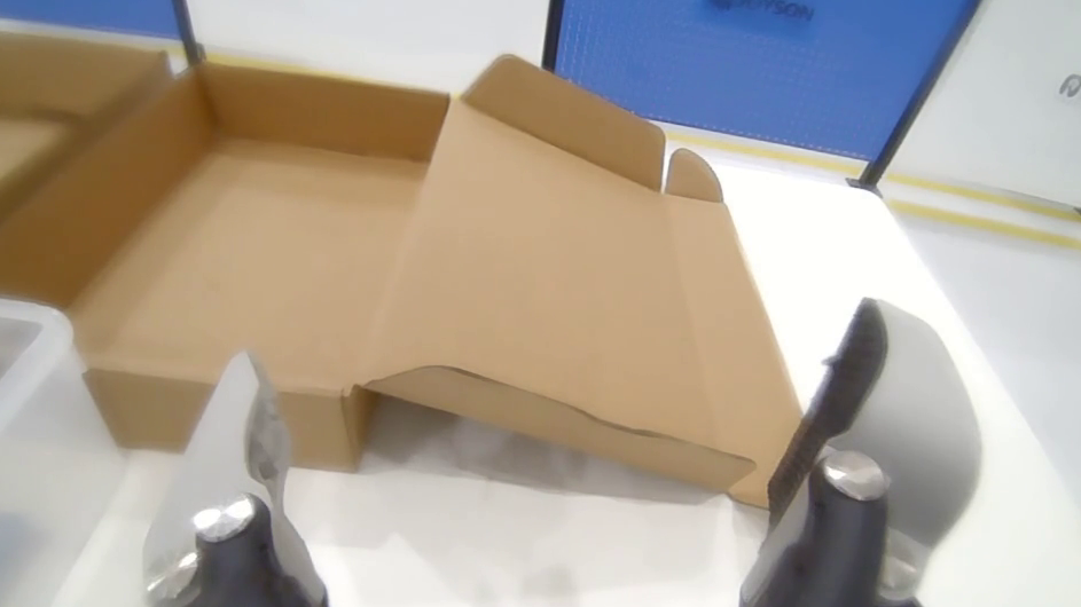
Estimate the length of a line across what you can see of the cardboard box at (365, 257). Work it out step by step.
Actual span: about 49.1 cm
Opposite edges: (1, 227), (755, 290)
Apparent span = sqrt((755 - 1)^2 + (290 - 227)^2) = 757 px
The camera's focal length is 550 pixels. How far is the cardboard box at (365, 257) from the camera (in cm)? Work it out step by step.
Depth = focal length * actual span / apparent span = 550 * 49.1 / 757 = 35.7 cm
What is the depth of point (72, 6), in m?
2.198
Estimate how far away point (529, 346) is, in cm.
29.9
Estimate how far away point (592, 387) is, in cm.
30.0
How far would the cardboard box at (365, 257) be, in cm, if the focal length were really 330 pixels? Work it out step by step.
Depth = focal length * actual span / apparent span = 330 * 49.1 / 757 = 21.4 cm
